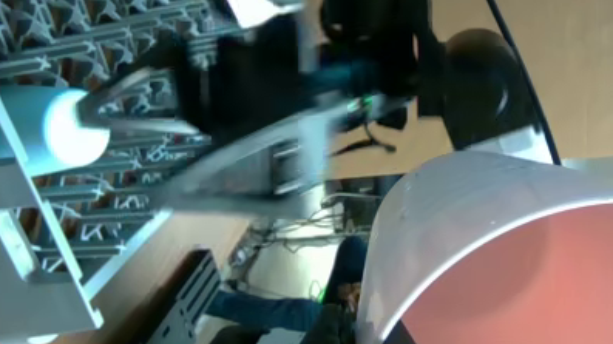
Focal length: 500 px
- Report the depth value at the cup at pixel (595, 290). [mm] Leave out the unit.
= 126
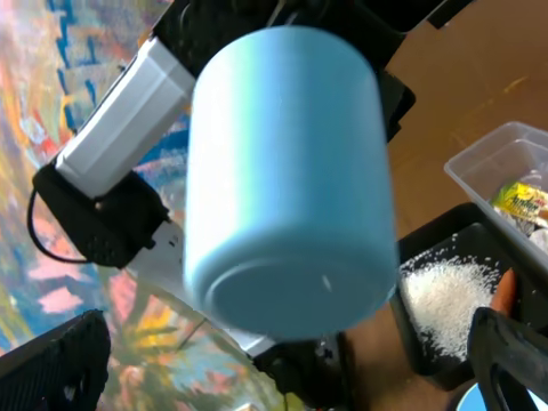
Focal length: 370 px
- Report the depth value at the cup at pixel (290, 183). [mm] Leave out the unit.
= 89
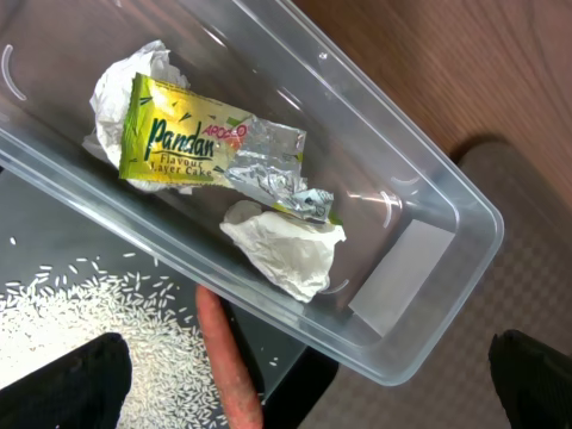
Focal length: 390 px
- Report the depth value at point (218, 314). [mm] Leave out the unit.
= 284
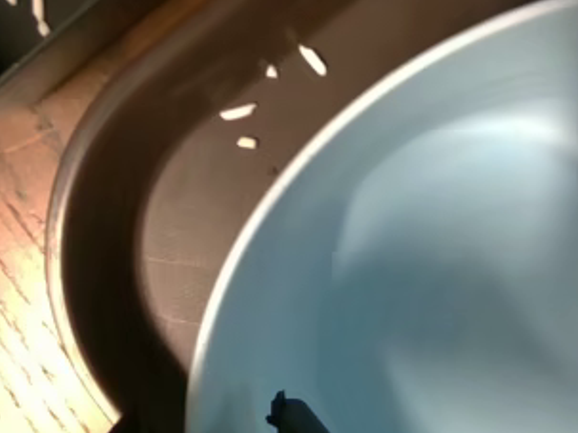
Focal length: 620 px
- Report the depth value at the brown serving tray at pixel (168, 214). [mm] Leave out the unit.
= 129
